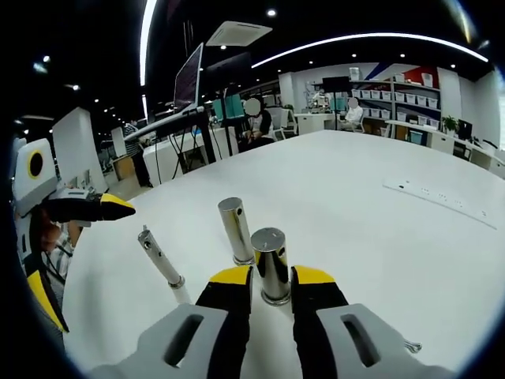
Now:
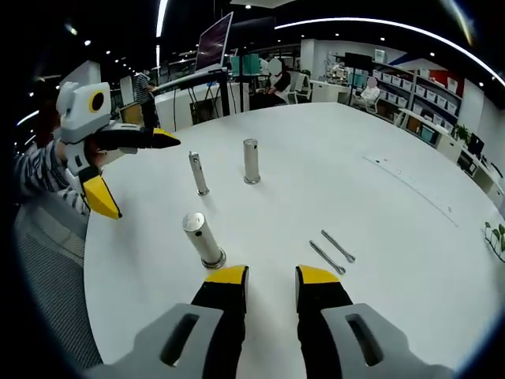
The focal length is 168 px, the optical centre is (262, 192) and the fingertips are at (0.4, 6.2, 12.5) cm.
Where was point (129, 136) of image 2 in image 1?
[78, 205]
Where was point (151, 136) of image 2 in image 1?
[99, 206]
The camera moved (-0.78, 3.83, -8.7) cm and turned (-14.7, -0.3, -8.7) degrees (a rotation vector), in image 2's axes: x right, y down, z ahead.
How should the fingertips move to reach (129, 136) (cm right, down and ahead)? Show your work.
Same point in image 1: (78, 205)
Lens distortion: too large to triangulate
Depth: about 16.9 cm
Right of the camera: about -18.7 cm
Down from the camera: about -8.0 cm
Offset = (right, down, depth) - fingertips = (-18.7, -8.0, 16.9) - (0.4, 6.2, 12.5) = (-19.1, -14.2, 4.4) cm
If I closed now, would that point be between the fingertips? no
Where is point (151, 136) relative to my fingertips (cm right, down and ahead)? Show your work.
Same point in image 1: (99, 206)
Lens distortion: too large to triangulate
Depth: about 19.0 cm
Right of the camera: about -16.0 cm
Down from the camera: about -8.0 cm
Offset = (right, down, depth) - fingertips = (-16.0, -8.0, 19.0) - (0.4, 6.2, 12.5) = (-16.4, -14.2, 6.5) cm
If I closed now, would that point be between the fingertips? no
